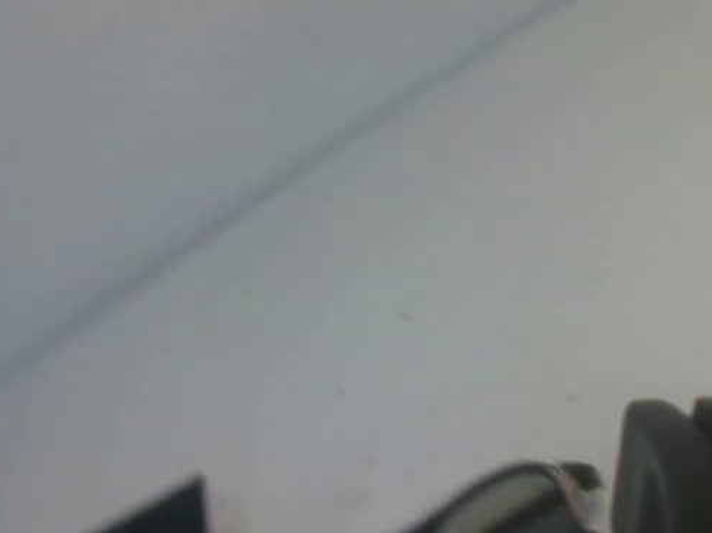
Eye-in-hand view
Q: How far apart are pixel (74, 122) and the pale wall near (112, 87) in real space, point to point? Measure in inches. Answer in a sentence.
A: The 3D distance between pixel (74, 122) and the pale wall near (112, 87) comes to 1.6 in.
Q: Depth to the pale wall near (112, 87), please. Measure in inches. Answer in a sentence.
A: The estimated depth of the pale wall near (112, 87) from the camera is 26.7 in.
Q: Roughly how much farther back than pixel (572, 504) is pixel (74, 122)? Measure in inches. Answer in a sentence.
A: Depth-wise, pixel (74, 122) exceeds pixel (572, 504) by 13.1 in.
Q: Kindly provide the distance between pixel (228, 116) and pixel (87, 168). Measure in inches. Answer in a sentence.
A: The direct distance between pixel (228, 116) and pixel (87, 168) works out to 4.7 in.
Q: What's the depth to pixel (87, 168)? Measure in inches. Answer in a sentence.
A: Pixel (87, 168) lies at roughly 27.8 in from the camera.
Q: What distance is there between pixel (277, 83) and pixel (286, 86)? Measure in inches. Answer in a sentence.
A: Between pixel (277, 83) and pixel (286, 86), the distance is 0.3 in.
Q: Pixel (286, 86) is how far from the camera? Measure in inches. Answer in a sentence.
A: The depth of pixel (286, 86) is 28.1 in.
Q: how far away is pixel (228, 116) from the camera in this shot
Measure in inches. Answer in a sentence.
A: In this image, the depth of pixel (228, 116) is roughly 28.1 in.
